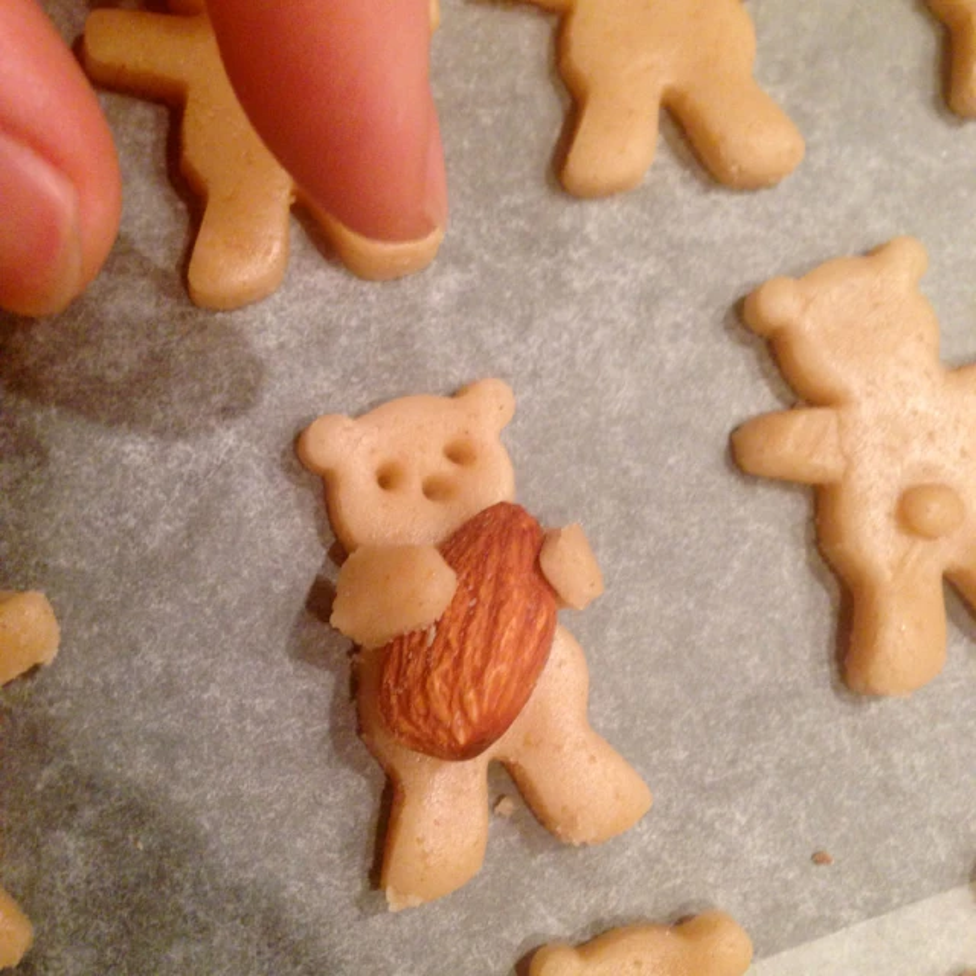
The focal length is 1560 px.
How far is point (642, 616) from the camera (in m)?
0.148
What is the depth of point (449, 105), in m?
0.150
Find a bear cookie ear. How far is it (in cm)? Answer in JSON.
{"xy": [773, 307], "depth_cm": 14.7}
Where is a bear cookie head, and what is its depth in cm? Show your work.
Pixel: (414, 465)
Edges: (325, 493), (510, 420)
Apparent size = √((510 − 325)² + (493 − 420)²) = 199 px
True size ≈ 1.8 cm
Depth = focal length × true size / apparent size = 1560 × 1.8 / 199 = 14.1 cm
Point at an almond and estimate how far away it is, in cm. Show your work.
Pixel: (475, 642)
Edges: (426, 752), (526, 514)
Apparent size = √((526 − 426)² + (752 − 514)²) = 258 px
True size ≈ 2.2 cm
Depth = focal length × true size / apparent size = 1560 × 2.2 / 258 = 13.3 cm
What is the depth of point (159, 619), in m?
0.139
